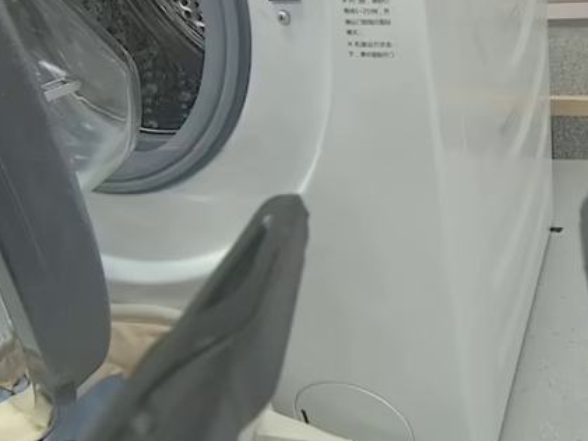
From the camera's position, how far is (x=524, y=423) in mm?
703

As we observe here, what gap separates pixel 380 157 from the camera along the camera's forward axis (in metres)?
0.463

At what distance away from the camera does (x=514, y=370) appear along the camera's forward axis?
731 millimetres

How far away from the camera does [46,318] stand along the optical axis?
13.64 inches

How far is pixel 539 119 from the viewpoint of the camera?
759 mm

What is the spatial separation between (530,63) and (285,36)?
0.338 m

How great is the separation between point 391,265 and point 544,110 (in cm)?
39.8

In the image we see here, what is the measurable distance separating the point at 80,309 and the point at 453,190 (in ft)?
0.800

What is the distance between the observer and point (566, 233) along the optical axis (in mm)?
921

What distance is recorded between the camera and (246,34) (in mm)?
481

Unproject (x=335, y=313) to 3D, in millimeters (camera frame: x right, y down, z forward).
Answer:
(34, 72, 565)

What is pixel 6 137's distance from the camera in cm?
29.5

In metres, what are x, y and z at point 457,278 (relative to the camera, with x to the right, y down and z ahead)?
(0.117, 0.043, 0.500)

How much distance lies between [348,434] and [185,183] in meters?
0.265

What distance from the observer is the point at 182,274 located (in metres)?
0.630

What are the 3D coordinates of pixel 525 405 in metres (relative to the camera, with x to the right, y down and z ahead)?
(0.240, 0.195, 0.722)

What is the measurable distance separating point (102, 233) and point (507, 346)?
1.310 feet

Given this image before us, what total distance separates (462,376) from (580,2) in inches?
39.07
